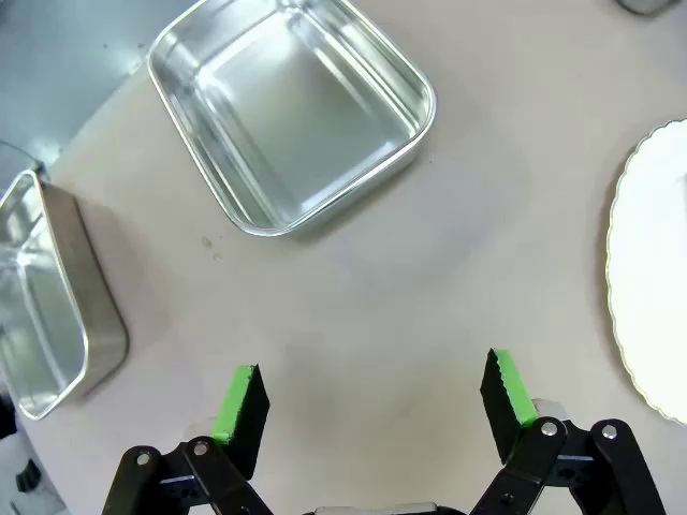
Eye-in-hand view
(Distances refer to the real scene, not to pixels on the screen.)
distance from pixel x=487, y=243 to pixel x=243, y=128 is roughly 186 mm
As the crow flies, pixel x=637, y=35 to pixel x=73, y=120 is 2069 mm.
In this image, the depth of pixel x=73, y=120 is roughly 1482 mm.
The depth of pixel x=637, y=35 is 215 mm.
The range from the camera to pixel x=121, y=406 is 267 mm.
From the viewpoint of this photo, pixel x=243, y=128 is 264 mm away.
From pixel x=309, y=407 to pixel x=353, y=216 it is 127 mm.
